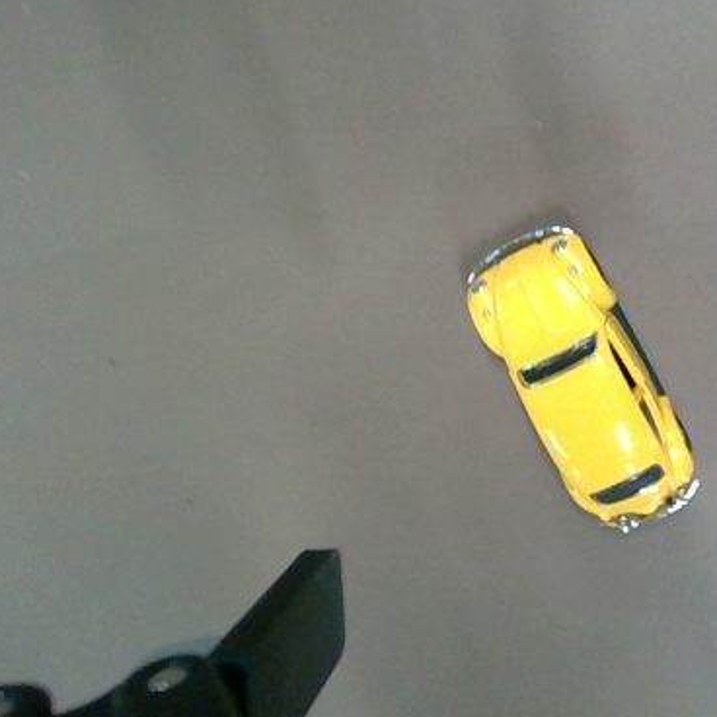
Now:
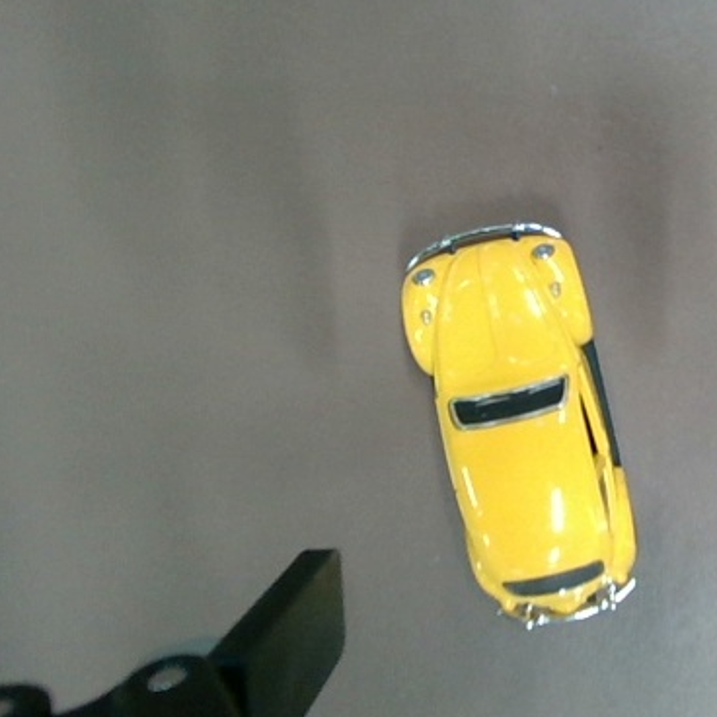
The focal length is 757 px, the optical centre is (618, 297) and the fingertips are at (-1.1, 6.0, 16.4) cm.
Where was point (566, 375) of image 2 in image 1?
[595, 332]
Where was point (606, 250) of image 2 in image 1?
[611, 232]
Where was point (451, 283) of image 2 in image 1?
[499, 286]
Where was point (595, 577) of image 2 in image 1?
[660, 479]
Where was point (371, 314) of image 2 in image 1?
[451, 323]
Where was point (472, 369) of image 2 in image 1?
[528, 344]
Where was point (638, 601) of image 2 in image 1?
[706, 496]
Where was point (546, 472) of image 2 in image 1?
[599, 406]
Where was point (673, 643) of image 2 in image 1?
out of view
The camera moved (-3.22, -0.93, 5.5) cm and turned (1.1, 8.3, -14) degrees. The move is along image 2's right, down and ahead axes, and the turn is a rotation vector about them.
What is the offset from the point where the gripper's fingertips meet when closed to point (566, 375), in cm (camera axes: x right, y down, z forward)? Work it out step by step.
Same point in image 1: (595, 332)
Lens distortion: small
With the camera's turn undone = (595, 332) rotated by (-1.1, -8.3, 14) degrees = (475, 327)
Parallax in x = 475 − 566 = -91 px
Pixels from centre = 475 − 618 = -143 px
Depth = (focal length × move right − pixels from centre × move ahead) / parallax = (757 × (-3.22) − (-143) × 5.5) / (-91) = (-2437.54 − (-786.5)) / (-91) = -1651.04 / (-91) = 18.1 cm
Right of the camera = (x − centre x) × depth / focal length = (566 − 618) × 18.1 / 757 = -1.2 cm
Down from the camera = (y − centre y) × depth / focal length = (375 − 297) × 18.1 / 757 = 1.9 cm
Offset = (right, down, depth) − fingertips = (-1.2, 1.9, 18.1) − (-1.1, 6.0, 16.4) = (-0.1, -4.1, 1.7) cm
Between the fingers? no
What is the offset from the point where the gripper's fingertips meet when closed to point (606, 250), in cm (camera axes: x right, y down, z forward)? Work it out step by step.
Same point in image 1: (611, 232)
Lens distortion: small
With the camera's turn undone = (611, 232) rotated by (-1.1, -8.3, 14) degrees = (516, 233)
Parallax in x = 516 − 606 = -90 px
Pixels from centre = 516 − 618 = -102 px
Depth = (focal length × move right − pixels from centre × move ahead) / parallax = (757 × (-3.22) − (-102) × 5.5) / (-90) = (-2437.54 − (-561)) / (-90) = -1876.54 / (-90) = 20.9 cm
Right of the camera = (x − centre x) × depth / focal length = (606 − 618) × 20.9 / 757 = -0.3 cm
Down from the camera = (y − centre y) × depth / focal length = (250 − 297) × 20.9 / 757 = -1.3 cm
Offset = (right, down, depth) − fingertips = (-0.3, -1.3, 20.9) − (-1.1, 6.0, 16.4) = (0.8, -7.3, 4.5) cm
Between the fingers? no
